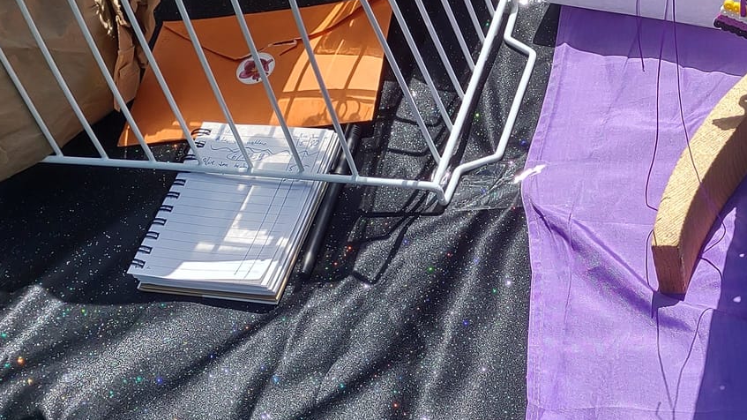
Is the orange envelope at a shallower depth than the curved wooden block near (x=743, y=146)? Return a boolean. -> False
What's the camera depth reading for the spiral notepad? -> 86.1 centimeters.
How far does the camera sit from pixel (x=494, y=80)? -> 91.6 centimeters.
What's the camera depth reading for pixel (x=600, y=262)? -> 80.4 centimeters.
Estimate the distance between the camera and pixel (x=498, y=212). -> 84.4 centimeters.
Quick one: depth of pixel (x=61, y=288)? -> 85.9 centimeters.
